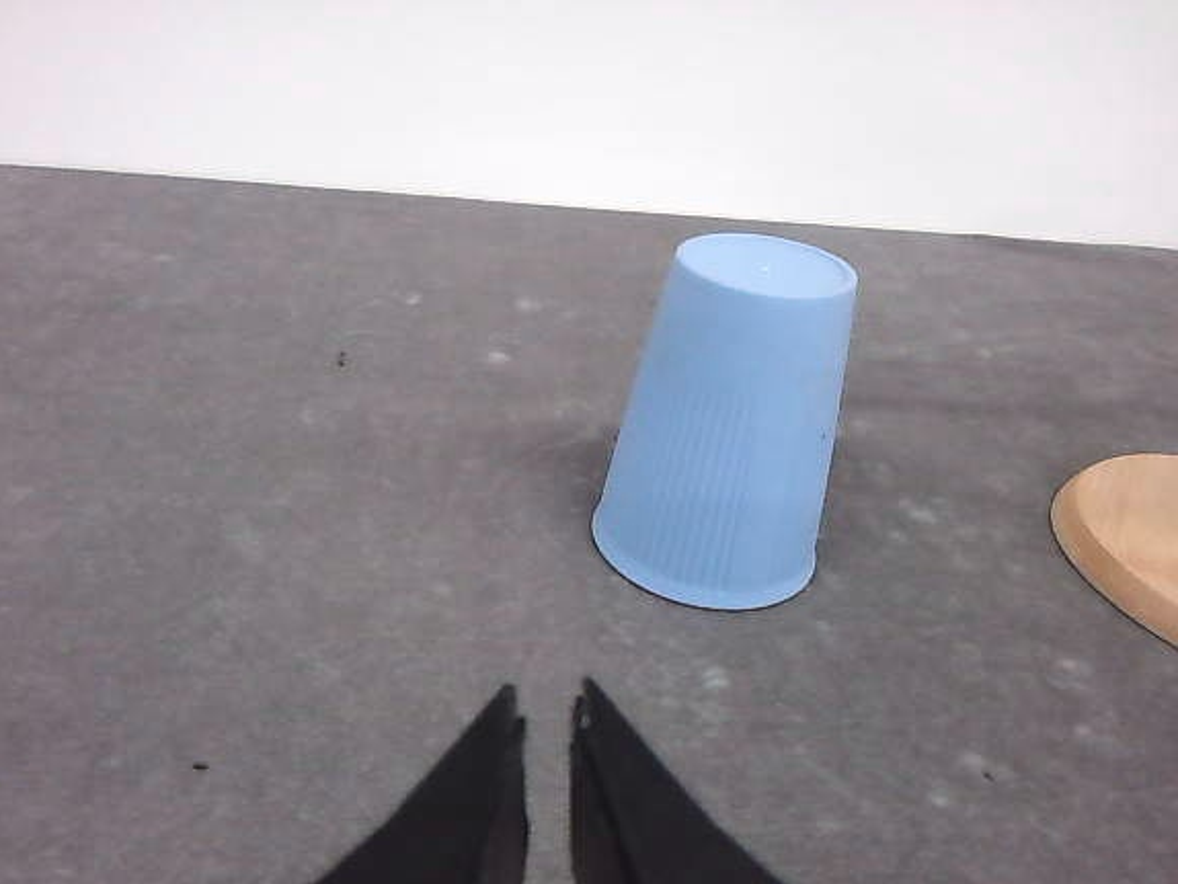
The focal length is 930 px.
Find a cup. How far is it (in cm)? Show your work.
Position in the image: (711, 507)
Edges: (694, 604), (752, 235)
Size in pixels = sqrt((752 - 694)^2 + (604 - 235)^2) = 374 px
True size: about 12.5 cm
Distance from the camera = focal length * true size / size in pixels = 930 * 12.5 / 374 = 31.1 cm
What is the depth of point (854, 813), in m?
0.256
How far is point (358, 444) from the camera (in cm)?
39.2
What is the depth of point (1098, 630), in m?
0.333
